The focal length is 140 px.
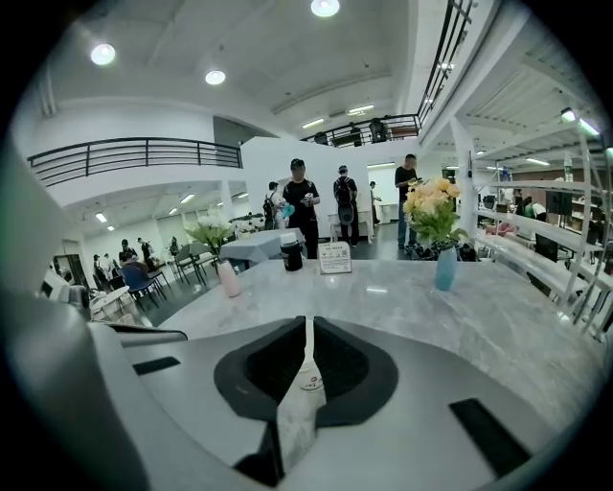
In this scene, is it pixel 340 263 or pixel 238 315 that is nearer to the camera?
pixel 238 315

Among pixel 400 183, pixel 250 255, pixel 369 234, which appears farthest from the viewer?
pixel 369 234

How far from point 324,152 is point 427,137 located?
282.9cm

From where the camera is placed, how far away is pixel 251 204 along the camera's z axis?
14.429 ft

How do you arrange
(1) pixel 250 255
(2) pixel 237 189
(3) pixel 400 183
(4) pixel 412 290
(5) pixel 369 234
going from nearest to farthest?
(4) pixel 412 290
(1) pixel 250 255
(3) pixel 400 183
(5) pixel 369 234
(2) pixel 237 189

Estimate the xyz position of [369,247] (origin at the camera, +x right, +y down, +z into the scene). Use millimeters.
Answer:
(1228, -3, 2895)

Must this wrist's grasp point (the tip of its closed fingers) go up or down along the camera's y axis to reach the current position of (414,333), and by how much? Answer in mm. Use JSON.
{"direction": "down", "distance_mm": 119}

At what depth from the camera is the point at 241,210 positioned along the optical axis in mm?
4880

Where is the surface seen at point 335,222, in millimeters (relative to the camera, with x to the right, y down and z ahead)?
(604, -620, 3384)

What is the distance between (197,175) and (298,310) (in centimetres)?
465.7

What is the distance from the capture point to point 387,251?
253.3 centimetres

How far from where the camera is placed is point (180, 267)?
247.3 cm

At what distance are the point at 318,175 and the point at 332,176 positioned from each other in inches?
14.73

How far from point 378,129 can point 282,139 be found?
3187mm

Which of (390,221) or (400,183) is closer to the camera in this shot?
(400,183)

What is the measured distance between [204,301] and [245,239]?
123.3 centimetres

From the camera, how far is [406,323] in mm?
259

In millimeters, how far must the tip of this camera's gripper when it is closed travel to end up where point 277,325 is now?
267

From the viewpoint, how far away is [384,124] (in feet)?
11.634

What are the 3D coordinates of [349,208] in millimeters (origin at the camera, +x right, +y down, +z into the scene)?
(782, -796, 2810)

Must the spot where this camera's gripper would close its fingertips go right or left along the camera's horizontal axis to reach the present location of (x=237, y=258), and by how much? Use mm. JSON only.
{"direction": "left", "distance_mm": 764}

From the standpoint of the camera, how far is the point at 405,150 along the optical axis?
3.461 metres

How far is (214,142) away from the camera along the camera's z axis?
11.491 feet

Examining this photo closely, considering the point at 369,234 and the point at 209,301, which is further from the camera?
the point at 369,234

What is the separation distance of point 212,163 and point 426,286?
5.377 m

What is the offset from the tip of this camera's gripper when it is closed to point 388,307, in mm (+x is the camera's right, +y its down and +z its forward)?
(201, 94, 214)

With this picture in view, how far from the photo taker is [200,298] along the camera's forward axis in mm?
480
